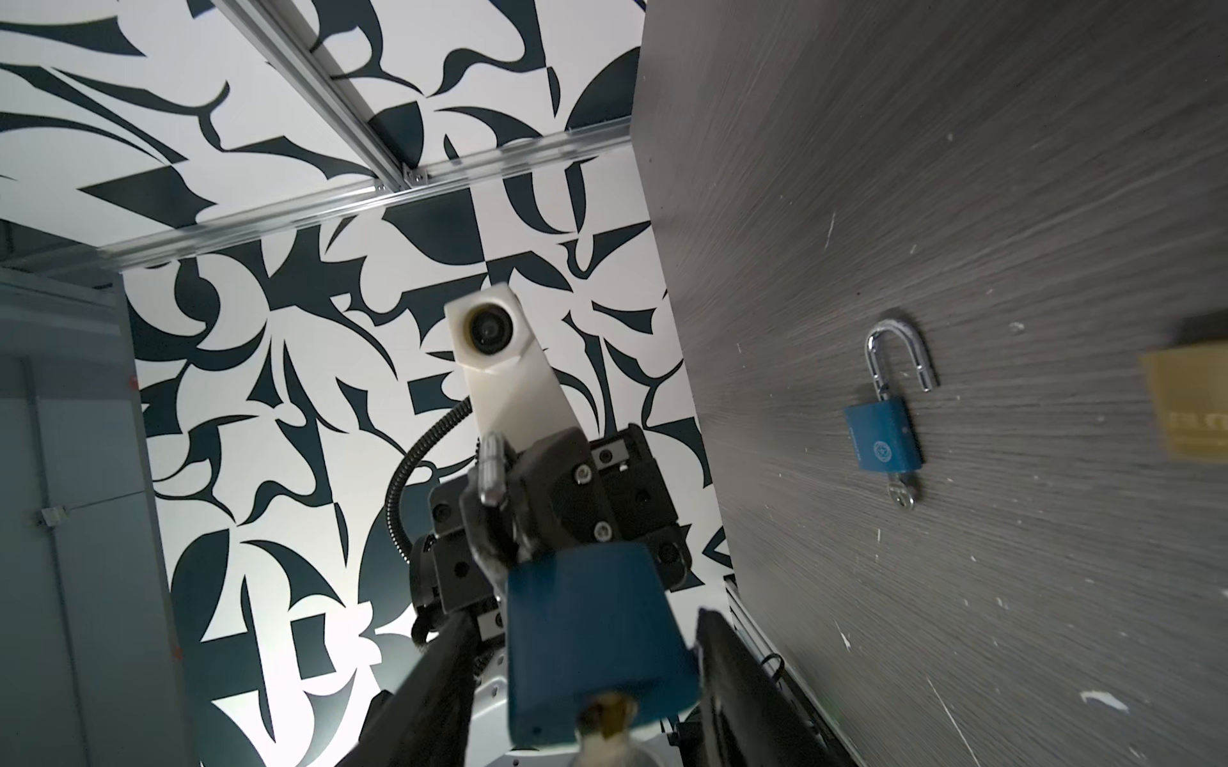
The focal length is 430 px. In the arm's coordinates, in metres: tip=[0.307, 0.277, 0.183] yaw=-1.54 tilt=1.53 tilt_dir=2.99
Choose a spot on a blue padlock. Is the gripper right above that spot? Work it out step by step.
Blue padlock: pixel (598, 638)
Going straight down, the gripper lands: right of the picture
Gap right in the picture ≈ -0.006 m
Gap up in the picture ≈ 0.008 m
Picture right, in the arm's axes = (cos(yaw), sin(yaw)) = (cos(-1.54), sin(-1.54)) = (0.031, -1.000)
Picture up, in the arm's axes = (-sin(yaw), cos(yaw)) = (1.000, 0.031)
Move = gap right · picture right + gap up · picture up = -0.006 · (0.031, -1.000) + 0.008 · (1.000, 0.031) = (0.008, 0.006) m
Goal = tip + move = (0.307, 0.277) + (0.008, 0.006) = (0.315, 0.283) m
Distance to move = √(0.008² + 0.006²) = 0.010 m
Lined up (within 0.02 m)? 0.010 < 0.02, so yes
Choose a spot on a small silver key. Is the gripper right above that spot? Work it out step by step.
Small silver key: pixel (902, 494)
Going straight down, the gripper lands: right of the picture
Gap right in the picture ≈ 0.070 m (as if seen from straight overhead; perspective puts the point's pixel left of the landing spot)
Gap up in the picture ≈ -0.122 m
Picture right, in the arm's axes = (cos(yaw), sin(yaw)) = (cos(-1.54), sin(-1.54)) = (0.031, -1.000)
Picture up, in the arm's axes = (-sin(yaw), cos(yaw)) = (1.000, 0.031)
Move = gap right · picture right + gap up · picture up = 0.070 · (0.031, -1.000) + (-0.122) · (1.000, 0.031) = (-0.120, -0.074) m
Goal = tip + move = (0.307, 0.277) + (-0.120, -0.074) = (0.187, 0.203) m
Distance to move = √((-0.120)² + (-0.074)²) = 0.141 m
Lined up (within 0.02 m)? 0.141 ≥ 0.02, so no
